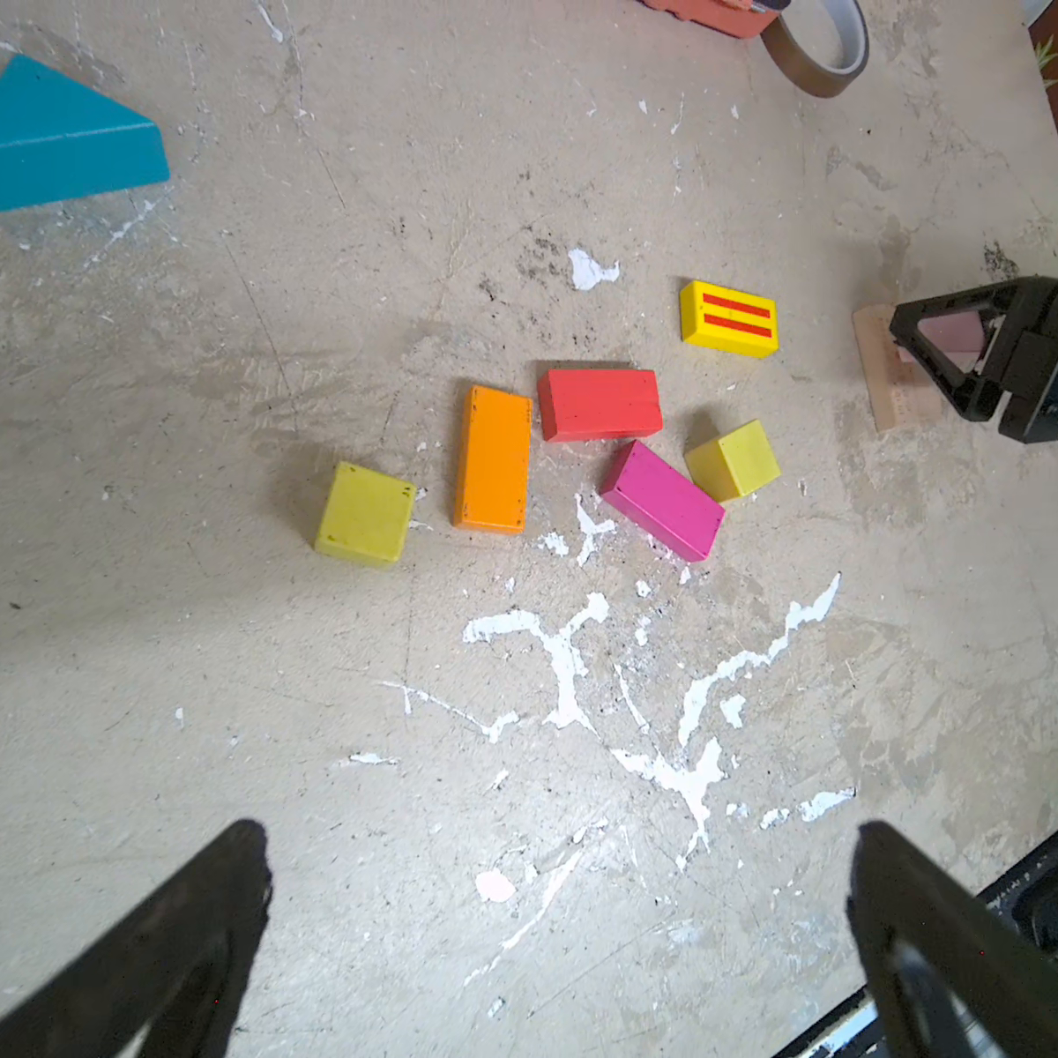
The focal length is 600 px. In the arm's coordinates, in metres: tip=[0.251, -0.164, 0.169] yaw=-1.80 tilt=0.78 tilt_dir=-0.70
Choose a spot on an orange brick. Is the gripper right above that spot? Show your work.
Orange brick: pixel (494, 456)
Going straight down, the gripper lands at: (387, 742)
Gap right in the image ≈ 0.036 m
Gap up in the image ≈ 0.110 m
Image right, in the arm's axes = (cos(yaw), sin(yaw)) = (cos(-1.80), sin(-1.80)) = (-0.227, -0.974)
Image up, in the arm's axes = (-sin(yaw), cos(yaw)) = (0.974, -0.227)
Move = gap right · image right + gap up · image up = 0.036 · (-0.227, -0.974) + 0.110 · (0.974, -0.227) = (0.099, -0.060) m
Goal = tip + move = (0.251, -0.164) + (0.099, -0.060) = (0.350, -0.224) m
Distance to move = √(0.099² + (-0.060)²) = 0.116 m
Lined up (within 0.02 m)? 0.116 ≥ 0.02, so no
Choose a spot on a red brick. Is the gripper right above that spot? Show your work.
Red brick: pixel (601, 406)
Going straight down, the gripper lands at: (387, 742)
Gap right in the image ≈ 0.089 m
Gap up in the image ≈ 0.139 m
Image right, in the arm's axes = (cos(yaw), sin(yaw)) = (cos(-1.80), sin(-1.80)) = (-0.227, -0.974)
Image up, in the arm's axes = (-sin(yaw), cos(yaw)) = (0.974, -0.227)
Move = gap right · image right + gap up · image up = 0.089 · (-0.227, -0.974) + 0.139 · (0.974, -0.227) = (0.115, -0.118) m
Goal = tip + move = (0.251, -0.164) + (0.115, -0.118) = (0.366, -0.282) m
Distance to move = √(0.115² + (-0.118)²) = 0.165 m
Lined up (within 0.02 m)? 0.165 ≥ 0.02, so no
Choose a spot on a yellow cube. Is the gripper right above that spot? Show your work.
Yellow cube: pixel (366, 514)
Going straight down, the gripper lands at: (387, 742)
Gap right in the image ≈ -0.017 m
Gap up in the image ≈ 0.078 m
Image right, in the arm's axes = (cos(yaw), sin(yaw)) = (cos(-1.80), sin(-1.80)) = (-0.227, -0.974)
Image up, in the arm's axes = (-sin(yaw), cos(yaw)) = (0.974, -0.227)
Move = gap right · image right + gap up · image up = -0.017 · (-0.227, -0.974) + 0.078 · (0.974, -0.227) = (0.080, -0.001) m
Goal = tip + move = (0.251, -0.164) + (0.080, -0.001) = (0.331, -0.165) m
Distance to move = √(0.080² + (-0.001)²) = 0.080 m
Lined up (within 0.02 m)? 0.080 ≥ 0.02, so no
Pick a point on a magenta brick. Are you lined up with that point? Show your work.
Magenta brick: pixel (663, 502)
Going straight down, the gripper lands at: (387, 742)
Gap right in the image ≈ 0.122 m
Gap up in the image ≈ 0.099 m
Image right, in the arm's axes = (cos(yaw), sin(yaw)) = (cos(-1.80), sin(-1.80)) = (-0.227, -0.974)
Image up, in the arm's axes = (-sin(yaw), cos(yaw)) = (0.974, -0.227)
Move = gap right · image right + gap up · image up = 0.122 · (-0.227, -0.974) + 0.099 · (0.974, -0.227) = (0.069, -0.141) m
Goal = tip + move = (0.251, -0.164) + (0.069, -0.141) = (0.320, -0.305) m
Distance to move = √(0.069² + (-0.141)²) = 0.157 m
Lined up (within 0.02 m)? 0.157 ≥ 0.02, so no
